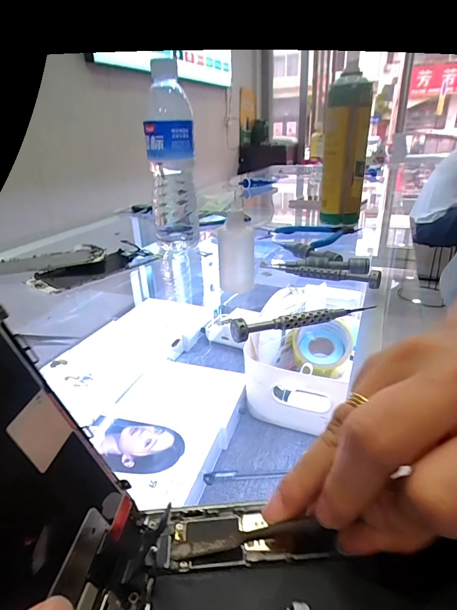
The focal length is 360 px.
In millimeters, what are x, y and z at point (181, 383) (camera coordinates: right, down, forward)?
(-79, 132, 616)

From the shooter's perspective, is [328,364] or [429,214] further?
[429,214]

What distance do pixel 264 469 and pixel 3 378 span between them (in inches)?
17.82

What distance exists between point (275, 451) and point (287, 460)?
21mm

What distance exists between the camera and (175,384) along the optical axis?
61.3 centimetres

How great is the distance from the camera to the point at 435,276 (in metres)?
2.48

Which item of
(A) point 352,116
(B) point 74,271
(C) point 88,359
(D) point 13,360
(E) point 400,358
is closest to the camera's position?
(D) point 13,360

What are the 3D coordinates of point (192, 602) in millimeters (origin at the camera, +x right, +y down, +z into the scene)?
(-12, 99, 122)

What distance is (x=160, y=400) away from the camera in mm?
581

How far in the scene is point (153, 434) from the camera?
1.636 feet

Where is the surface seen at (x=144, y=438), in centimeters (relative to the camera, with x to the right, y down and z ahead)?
(-11.4, 18.1, 49.4)

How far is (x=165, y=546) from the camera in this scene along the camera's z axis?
14.0 cm

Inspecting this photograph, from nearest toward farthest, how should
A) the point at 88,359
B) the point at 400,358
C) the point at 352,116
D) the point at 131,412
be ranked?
the point at 400,358
the point at 352,116
the point at 131,412
the point at 88,359

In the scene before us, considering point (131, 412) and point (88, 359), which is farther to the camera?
point (88, 359)

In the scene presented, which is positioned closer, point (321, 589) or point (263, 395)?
point (321, 589)

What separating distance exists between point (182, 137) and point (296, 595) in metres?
0.44

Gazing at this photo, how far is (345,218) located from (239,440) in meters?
0.38

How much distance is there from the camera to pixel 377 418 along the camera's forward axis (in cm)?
10.7

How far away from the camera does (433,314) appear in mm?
2368

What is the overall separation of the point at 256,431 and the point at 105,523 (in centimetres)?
46.3

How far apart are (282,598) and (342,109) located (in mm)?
542

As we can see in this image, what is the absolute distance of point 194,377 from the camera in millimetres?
626

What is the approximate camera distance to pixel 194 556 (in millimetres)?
134
